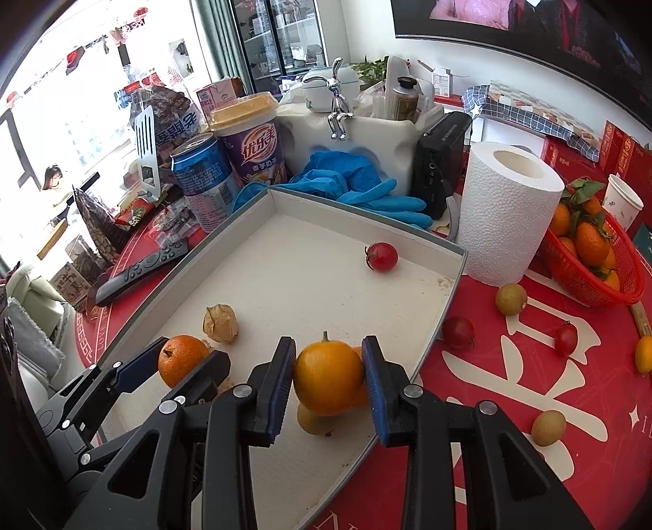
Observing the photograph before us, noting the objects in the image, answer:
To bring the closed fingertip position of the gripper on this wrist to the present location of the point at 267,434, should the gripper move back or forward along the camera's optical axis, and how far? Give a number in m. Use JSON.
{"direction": "back", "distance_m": 0.067}

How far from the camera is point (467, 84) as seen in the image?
104.6cm

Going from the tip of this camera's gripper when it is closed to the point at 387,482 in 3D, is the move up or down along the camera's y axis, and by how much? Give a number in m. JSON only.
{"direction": "down", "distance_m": 0.084}

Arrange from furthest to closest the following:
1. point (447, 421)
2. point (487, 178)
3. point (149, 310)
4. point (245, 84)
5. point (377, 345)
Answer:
point (245, 84), point (149, 310), point (487, 178), point (377, 345), point (447, 421)

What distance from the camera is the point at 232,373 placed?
166 mm

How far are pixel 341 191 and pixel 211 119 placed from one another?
0.551 ft

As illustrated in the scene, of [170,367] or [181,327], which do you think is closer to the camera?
[170,367]

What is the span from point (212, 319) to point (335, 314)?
91 mm

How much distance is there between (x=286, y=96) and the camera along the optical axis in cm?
27.9

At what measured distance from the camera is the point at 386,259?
0.627 feet

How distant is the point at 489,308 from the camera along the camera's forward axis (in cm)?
17.2

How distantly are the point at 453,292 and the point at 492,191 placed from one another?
7.3 centimetres

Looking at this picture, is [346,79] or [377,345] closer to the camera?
[377,345]

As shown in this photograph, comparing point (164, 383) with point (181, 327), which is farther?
point (181, 327)

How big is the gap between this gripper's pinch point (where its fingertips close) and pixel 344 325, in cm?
5.0

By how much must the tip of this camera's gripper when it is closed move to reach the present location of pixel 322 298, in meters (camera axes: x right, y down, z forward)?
(-0.006, -0.022, 0.067)

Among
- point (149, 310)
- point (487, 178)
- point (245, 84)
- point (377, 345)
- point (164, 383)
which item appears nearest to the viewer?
point (377, 345)

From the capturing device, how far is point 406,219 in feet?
0.71

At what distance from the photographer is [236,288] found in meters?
0.22

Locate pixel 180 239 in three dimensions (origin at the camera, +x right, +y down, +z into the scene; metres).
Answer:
(-0.183, -0.049, 0.269)

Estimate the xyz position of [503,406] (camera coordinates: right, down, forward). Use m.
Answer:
(0.118, 0.086, 0.123)

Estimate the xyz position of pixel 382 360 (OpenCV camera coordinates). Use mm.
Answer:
(21, 32, 95)

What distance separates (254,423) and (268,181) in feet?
0.89

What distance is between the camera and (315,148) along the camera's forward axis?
0.838 ft

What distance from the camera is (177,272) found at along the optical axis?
200 mm

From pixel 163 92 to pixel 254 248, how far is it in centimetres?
30.4

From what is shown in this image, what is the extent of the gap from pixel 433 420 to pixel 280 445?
0.11 metres
